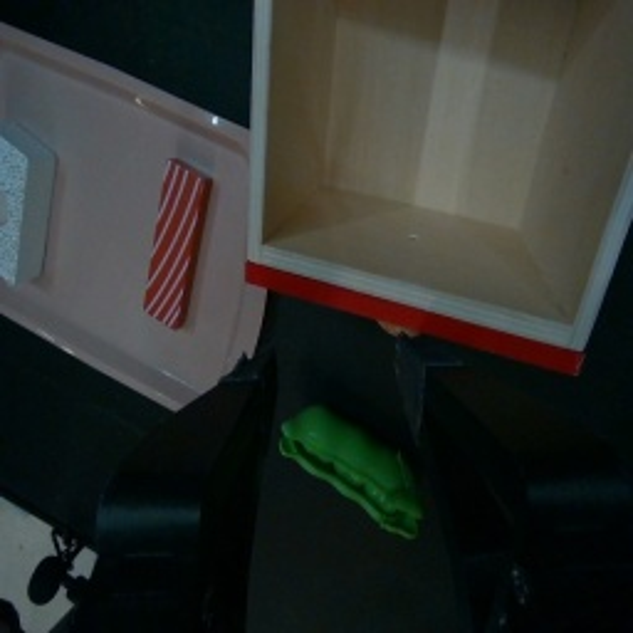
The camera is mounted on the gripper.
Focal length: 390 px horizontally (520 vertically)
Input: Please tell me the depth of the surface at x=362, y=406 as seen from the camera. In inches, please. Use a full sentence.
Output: From the viewpoint of this photo, the surface at x=362, y=406 is 7 inches away.
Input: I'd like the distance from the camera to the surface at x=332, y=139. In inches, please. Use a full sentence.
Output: The distance from the camera to the surface at x=332, y=139 is 6 inches.
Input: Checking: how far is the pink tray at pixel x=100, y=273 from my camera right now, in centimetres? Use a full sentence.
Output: The pink tray at pixel x=100, y=273 appears at a camera distance of 19 centimetres.
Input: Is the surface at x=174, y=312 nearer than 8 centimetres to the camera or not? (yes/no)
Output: No.
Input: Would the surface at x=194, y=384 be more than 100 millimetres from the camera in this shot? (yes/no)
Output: Yes.
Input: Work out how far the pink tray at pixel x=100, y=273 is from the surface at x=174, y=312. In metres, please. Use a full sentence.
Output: A string stretched from the pink tray at pixel x=100, y=273 to the surface at x=174, y=312 would measure 0.05 metres.
